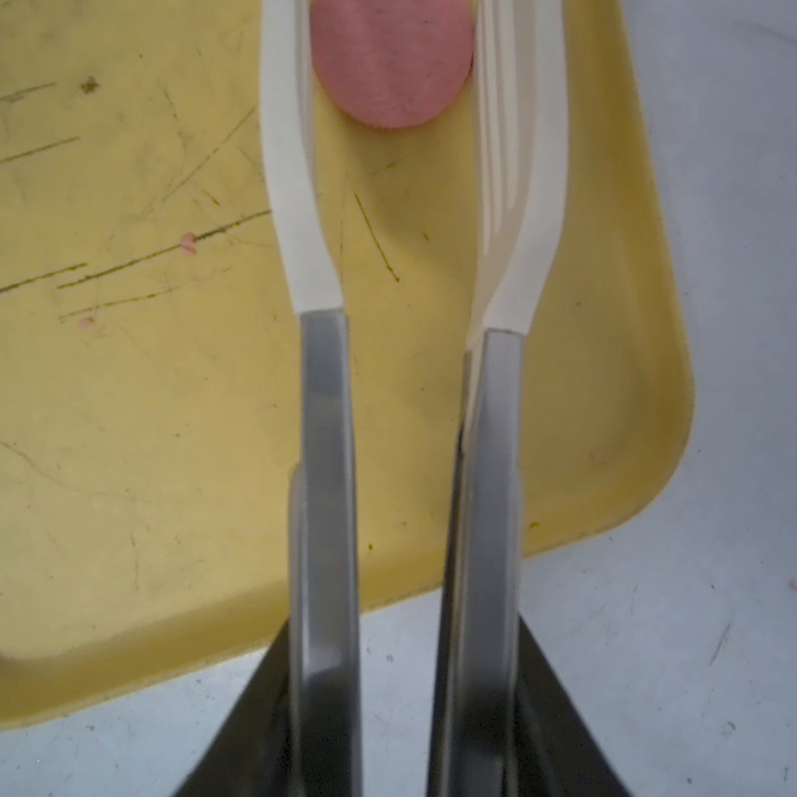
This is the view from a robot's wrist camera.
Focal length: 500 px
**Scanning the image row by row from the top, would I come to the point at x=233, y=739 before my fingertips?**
No.

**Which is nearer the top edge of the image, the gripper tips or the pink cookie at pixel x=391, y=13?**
The pink cookie at pixel x=391, y=13.

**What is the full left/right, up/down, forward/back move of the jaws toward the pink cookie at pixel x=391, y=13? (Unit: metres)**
0.005 m left, then 0.104 m up, then 0.088 m forward.

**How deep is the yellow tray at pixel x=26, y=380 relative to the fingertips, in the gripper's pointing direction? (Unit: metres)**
0.047 m.

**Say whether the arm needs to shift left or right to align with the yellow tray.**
Left.

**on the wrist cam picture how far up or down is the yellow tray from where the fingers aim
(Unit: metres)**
0.026 m up.

